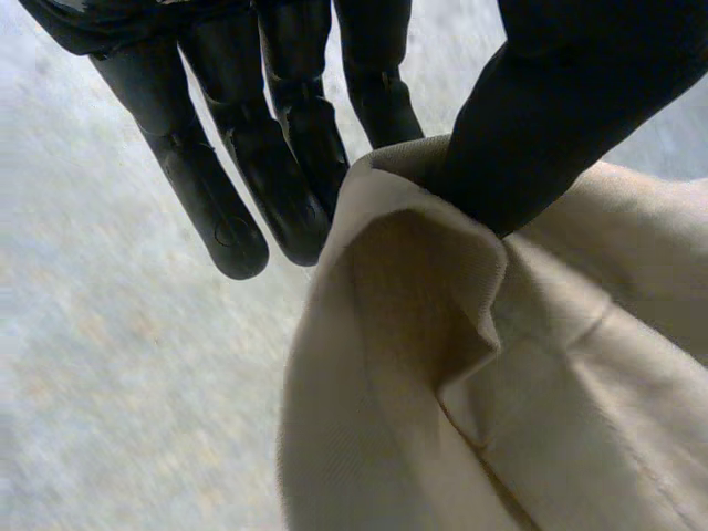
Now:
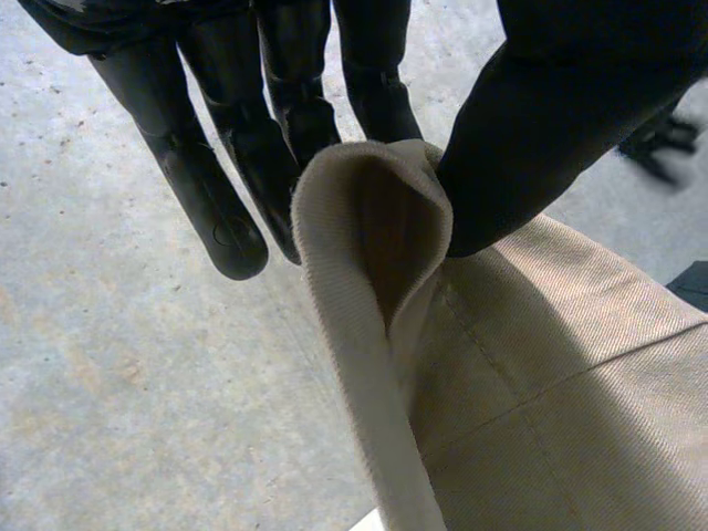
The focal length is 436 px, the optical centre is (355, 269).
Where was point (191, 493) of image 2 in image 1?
[215, 450]
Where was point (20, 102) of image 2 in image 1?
out of view
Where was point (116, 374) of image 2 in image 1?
[125, 328]
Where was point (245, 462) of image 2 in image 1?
[271, 418]
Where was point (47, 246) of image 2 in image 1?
[35, 188]
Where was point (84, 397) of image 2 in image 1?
[93, 353]
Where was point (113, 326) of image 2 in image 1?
[117, 277]
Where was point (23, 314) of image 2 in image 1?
[17, 265]
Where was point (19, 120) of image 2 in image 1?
out of view
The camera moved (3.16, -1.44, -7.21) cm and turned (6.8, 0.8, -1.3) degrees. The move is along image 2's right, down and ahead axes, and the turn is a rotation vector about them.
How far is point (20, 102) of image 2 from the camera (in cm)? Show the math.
Match in image 1: out of view, so can't triangulate
Depth ≈ 66.2 cm
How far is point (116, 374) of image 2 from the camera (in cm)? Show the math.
Match in image 1: (125, 328)
Lens distortion: small
Without the rotation = (125, 328) rotated by (-6.8, -0.8, 1.3) degrees = (110, 377)
Shift in x = 110 - 116 = -6 px, too small to triangulate
Depth ≈ 64.6 cm
